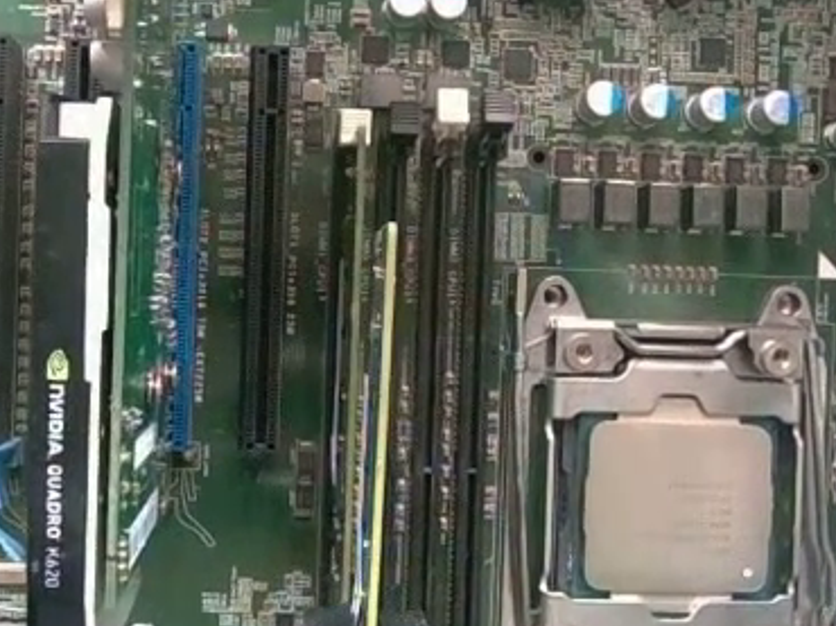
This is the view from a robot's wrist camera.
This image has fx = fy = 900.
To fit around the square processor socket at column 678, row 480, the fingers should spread 4.4cm.
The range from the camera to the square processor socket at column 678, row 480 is 20.3cm.
